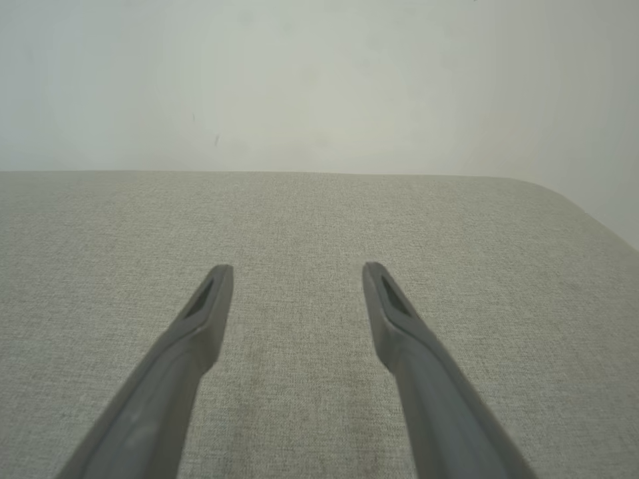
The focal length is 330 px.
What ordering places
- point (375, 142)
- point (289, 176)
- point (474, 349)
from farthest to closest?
1. point (375, 142)
2. point (289, 176)
3. point (474, 349)

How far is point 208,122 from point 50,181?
253 mm

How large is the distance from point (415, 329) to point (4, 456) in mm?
196

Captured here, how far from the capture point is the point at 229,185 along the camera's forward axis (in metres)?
0.38

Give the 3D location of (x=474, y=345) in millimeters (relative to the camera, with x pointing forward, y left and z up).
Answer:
(197, -94, -64)

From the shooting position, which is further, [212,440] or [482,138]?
[482,138]

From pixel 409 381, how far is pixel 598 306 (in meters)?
0.24

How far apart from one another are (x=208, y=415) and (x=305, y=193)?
0.830ft

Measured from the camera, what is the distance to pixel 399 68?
1.717 feet

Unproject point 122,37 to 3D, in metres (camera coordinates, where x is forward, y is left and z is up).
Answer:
(0.486, 0.289, 0.297)

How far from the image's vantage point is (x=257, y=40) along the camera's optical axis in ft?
1.63

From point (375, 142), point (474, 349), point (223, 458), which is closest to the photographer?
point (223, 458)

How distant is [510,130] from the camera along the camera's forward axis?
1.886ft

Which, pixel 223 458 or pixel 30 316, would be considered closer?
pixel 223 458

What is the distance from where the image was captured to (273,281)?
0.23m

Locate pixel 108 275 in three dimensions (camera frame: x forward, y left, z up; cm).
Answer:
(23.1, 15.3, -2.6)

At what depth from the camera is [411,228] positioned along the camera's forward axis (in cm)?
30.5

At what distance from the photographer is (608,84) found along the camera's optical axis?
0.54 metres

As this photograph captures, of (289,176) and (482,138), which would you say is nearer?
(289,176)

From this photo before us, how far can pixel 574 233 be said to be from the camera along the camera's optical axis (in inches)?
12.92

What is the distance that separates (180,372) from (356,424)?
114 mm

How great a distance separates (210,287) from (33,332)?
0.560 ft

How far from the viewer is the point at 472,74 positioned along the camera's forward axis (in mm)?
531
